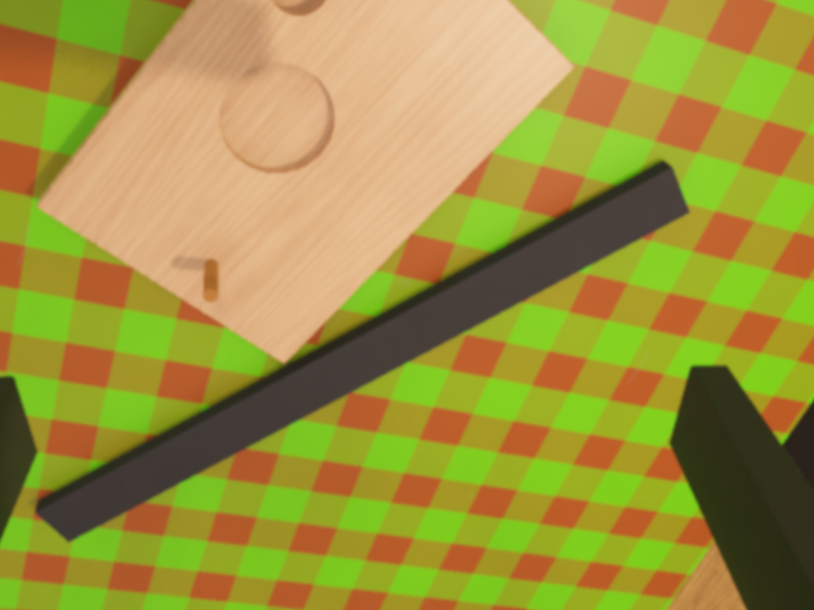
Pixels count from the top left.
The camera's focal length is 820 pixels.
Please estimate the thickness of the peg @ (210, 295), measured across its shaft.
4 millimetres
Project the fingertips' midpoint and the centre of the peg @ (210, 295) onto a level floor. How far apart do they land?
48 millimetres
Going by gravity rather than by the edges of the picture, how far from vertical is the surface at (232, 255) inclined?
90°
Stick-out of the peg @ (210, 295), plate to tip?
18 millimetres
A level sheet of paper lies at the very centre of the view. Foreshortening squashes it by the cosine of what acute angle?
34°
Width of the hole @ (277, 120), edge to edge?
33 millimetres
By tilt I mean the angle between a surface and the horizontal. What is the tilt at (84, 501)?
0°
